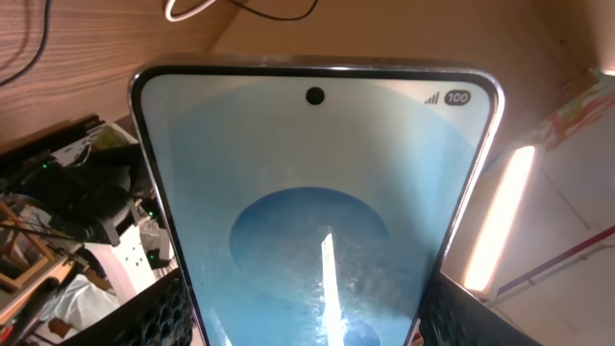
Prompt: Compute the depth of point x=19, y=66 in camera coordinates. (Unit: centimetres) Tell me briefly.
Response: The camera is 30.5 cm from point x=19, y=66.

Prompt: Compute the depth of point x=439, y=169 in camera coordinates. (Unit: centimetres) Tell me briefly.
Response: The camera is 6.7 cm from point x=439, y=169.

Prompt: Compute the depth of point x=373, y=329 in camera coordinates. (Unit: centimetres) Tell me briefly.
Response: The camera is 9.3 cm from point x=373, y=329.

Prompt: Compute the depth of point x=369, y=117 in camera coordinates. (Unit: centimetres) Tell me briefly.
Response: The camera is 6.1 cm from point x=369, y=117.

